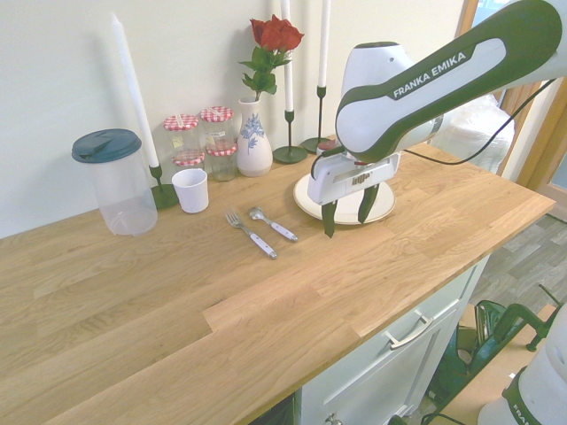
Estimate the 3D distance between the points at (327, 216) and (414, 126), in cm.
29.8
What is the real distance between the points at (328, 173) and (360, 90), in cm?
17.1
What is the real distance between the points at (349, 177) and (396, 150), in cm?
16.7
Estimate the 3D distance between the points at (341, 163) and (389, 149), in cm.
16.0
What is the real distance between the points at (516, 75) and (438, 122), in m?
0.15
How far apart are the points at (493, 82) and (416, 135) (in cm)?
13.1
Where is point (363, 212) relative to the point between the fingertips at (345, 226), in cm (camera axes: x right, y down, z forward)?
3.7, -2.7, 0.3
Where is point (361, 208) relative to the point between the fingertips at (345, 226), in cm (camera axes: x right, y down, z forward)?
3.4, -3.7, 0.3
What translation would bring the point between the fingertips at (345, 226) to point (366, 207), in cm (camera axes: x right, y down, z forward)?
4.0, -3.8, -0.9
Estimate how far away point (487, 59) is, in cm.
32.3
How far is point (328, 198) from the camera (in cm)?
61.4
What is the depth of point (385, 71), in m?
0.50
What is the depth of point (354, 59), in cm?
51.5
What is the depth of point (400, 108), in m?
0.40
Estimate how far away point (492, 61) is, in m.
0.32
